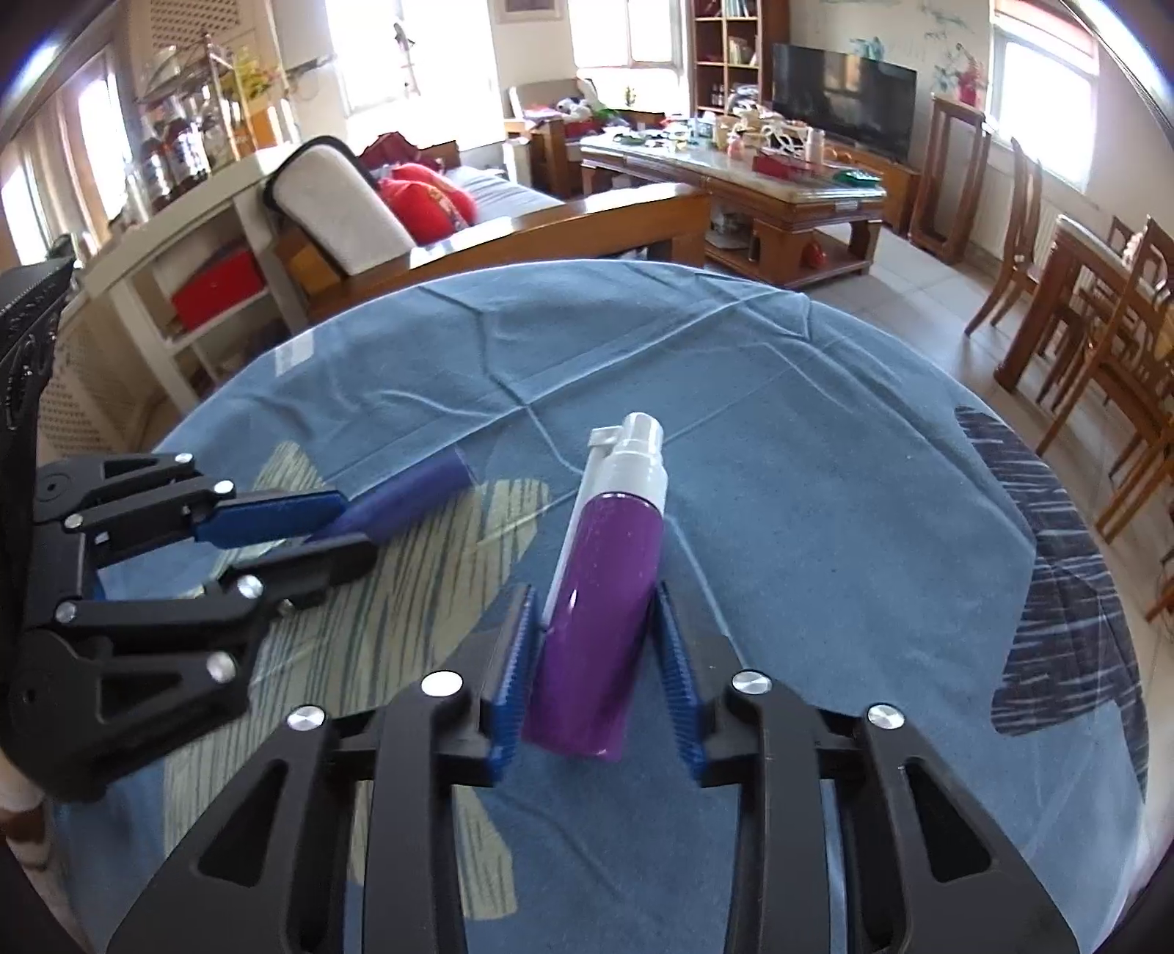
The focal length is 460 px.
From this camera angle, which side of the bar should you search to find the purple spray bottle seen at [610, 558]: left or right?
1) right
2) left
1
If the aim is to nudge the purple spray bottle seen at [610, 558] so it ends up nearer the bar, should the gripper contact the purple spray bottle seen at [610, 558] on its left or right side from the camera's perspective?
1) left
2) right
2
